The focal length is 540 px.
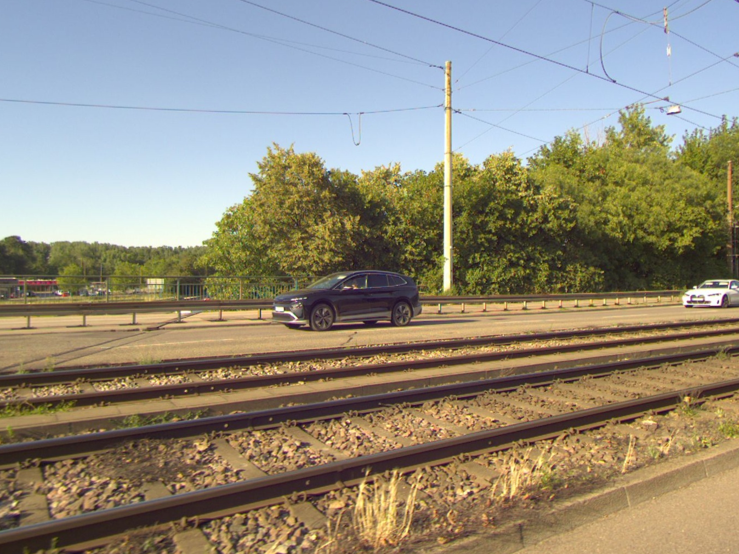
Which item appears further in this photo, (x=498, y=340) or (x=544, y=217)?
(x=544, y=217)

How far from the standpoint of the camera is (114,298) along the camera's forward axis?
14885 mm

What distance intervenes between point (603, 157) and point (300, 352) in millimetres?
44677

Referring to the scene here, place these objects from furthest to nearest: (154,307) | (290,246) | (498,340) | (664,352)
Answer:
(290,246)
(154,307)
(498,340)
(664,352)

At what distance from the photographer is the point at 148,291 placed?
62.1 ft

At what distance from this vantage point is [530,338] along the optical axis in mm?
10998

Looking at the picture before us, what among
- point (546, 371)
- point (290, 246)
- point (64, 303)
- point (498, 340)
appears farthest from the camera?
point (290, 246)

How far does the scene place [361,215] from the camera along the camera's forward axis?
28949mm

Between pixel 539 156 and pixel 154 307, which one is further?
pixel 539 156

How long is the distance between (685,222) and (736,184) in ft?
68.3

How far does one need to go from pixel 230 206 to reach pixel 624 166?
33086 mm

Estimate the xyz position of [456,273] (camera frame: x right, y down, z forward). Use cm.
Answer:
(469, -22, 2965)

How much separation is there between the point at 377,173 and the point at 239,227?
548 inches

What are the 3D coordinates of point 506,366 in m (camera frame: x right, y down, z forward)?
(1.88, 1.18, 7.60)

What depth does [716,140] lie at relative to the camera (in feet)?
191

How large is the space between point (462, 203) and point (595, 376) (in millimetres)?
23599

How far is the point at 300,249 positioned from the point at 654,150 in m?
35.0

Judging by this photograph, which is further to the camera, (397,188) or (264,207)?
(397,188)

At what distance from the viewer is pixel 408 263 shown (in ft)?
96.6

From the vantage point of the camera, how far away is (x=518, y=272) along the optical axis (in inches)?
1232

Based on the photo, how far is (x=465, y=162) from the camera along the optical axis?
38829 mm

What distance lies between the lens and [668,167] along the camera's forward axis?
150ft

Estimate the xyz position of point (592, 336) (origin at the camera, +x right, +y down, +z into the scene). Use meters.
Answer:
(4.19, 1.08, 10.46)
